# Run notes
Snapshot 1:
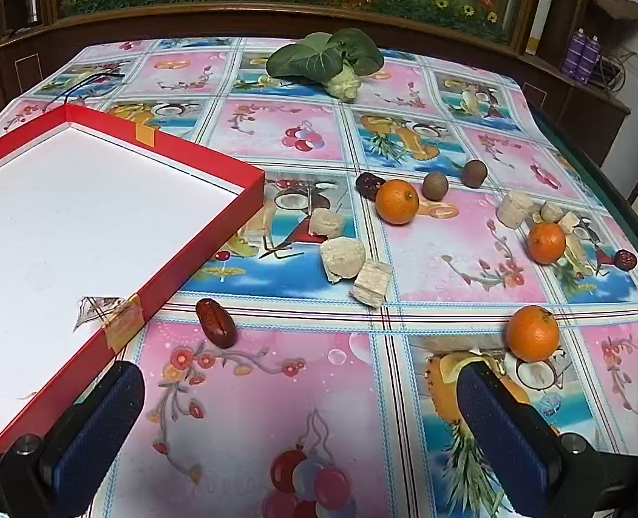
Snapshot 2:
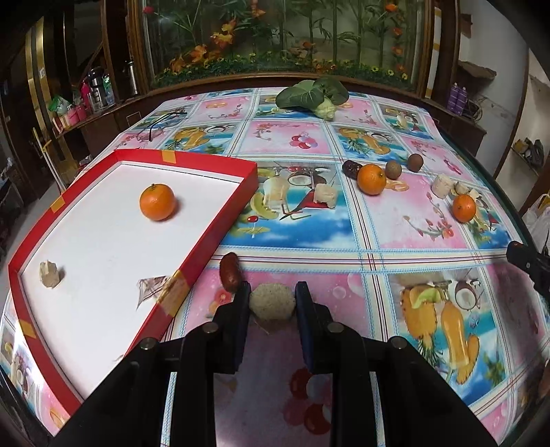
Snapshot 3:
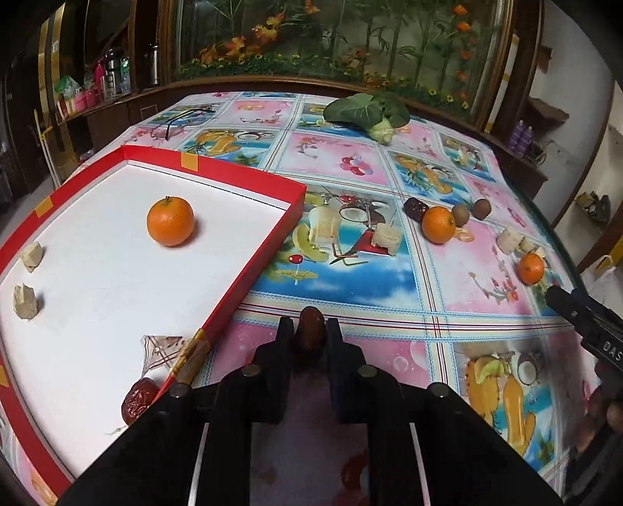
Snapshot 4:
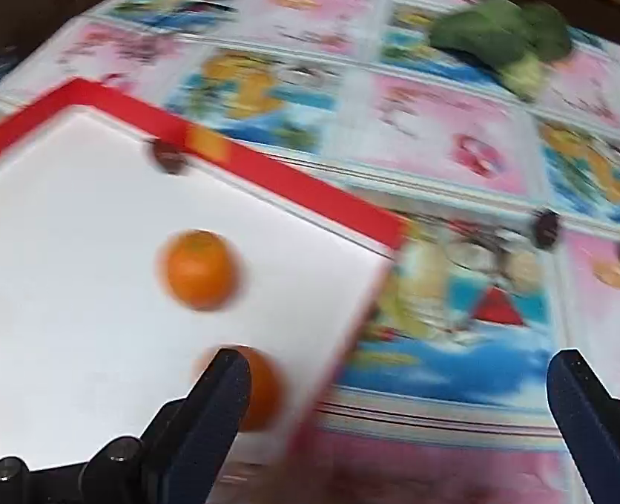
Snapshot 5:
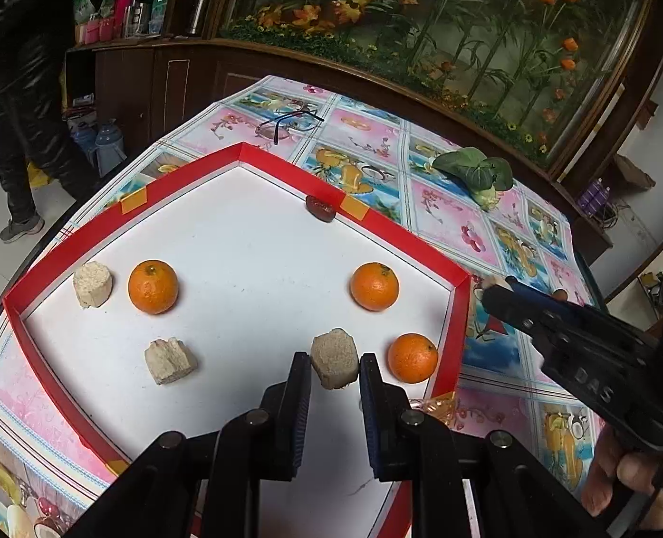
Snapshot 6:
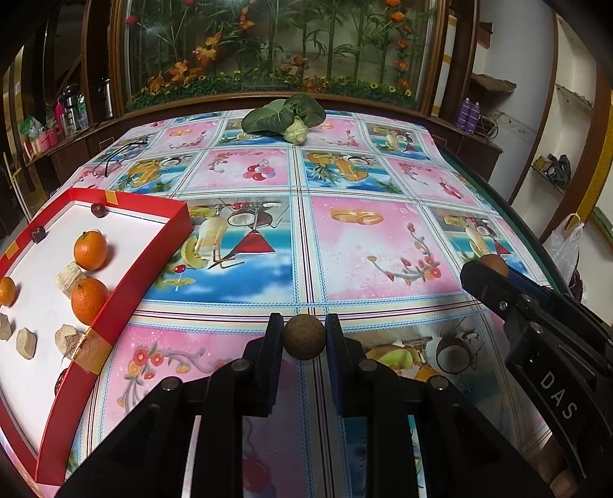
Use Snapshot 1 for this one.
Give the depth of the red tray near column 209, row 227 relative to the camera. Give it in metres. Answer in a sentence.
I'd say 0.206 m.
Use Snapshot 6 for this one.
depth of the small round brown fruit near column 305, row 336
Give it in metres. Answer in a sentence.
It's 0.102 m away.
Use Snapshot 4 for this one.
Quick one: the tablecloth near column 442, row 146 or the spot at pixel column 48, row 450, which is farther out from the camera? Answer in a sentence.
The tablecloth near column 442, row 146 sits farther back.
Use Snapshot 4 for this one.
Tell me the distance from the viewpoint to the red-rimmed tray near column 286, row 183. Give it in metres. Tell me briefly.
Close to 0.243 m.
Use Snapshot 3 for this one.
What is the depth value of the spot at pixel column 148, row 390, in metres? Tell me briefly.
About 0.077 m from the camera.
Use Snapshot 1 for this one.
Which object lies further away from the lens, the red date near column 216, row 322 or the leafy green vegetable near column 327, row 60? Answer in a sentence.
The leafy green vegetable is farther.
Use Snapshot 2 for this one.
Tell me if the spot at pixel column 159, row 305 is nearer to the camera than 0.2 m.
Yes
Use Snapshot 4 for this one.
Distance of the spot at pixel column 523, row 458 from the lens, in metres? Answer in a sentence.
It's 0.172 m away.
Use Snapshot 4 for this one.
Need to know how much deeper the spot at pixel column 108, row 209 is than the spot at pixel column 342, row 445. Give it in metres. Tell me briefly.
Just about 0.064 m.
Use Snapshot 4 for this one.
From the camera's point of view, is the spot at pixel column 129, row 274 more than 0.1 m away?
Yes
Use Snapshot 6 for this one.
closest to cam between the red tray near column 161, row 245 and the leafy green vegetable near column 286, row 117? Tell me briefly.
The red tray, it seems.
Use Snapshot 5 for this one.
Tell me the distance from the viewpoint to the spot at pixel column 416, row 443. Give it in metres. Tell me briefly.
0.062 m from the camera.
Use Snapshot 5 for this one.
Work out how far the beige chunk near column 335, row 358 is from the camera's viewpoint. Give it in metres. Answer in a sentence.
The depth is 0.113 m.
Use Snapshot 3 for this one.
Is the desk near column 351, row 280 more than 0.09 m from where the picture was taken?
Yes
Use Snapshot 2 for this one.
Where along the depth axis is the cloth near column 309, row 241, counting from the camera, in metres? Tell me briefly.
Estimated at 0.168 m.
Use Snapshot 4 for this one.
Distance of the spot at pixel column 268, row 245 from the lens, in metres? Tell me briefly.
About 0.235 m from the camera.
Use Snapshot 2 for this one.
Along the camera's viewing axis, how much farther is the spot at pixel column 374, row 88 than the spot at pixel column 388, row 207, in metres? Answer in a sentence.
The spot at pixel column 374, row 88 sits 0.716 m further back.
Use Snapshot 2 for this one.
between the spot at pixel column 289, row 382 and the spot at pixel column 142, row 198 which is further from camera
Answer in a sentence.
It would be the spot at pixel column 142, row 198.
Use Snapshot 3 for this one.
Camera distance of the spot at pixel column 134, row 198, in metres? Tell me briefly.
Somewhere near 0.180 m.
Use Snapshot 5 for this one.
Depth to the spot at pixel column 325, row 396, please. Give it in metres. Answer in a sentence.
That's 0.161 m.
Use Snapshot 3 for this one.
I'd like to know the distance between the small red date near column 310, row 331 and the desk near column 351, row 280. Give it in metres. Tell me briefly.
About 0.056 m, straight-line.
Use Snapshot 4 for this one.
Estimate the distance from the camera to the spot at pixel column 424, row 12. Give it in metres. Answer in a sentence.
The camera is 0.440 m from the spot at pixel column 424, row 12.
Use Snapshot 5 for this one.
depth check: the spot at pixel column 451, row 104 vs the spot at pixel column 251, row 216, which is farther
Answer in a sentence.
The spot at pixel column 451, row 104 sits farther back.
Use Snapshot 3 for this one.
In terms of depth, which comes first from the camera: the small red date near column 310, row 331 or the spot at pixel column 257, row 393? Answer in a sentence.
The spot at pixel column 257, row 393 is in front.
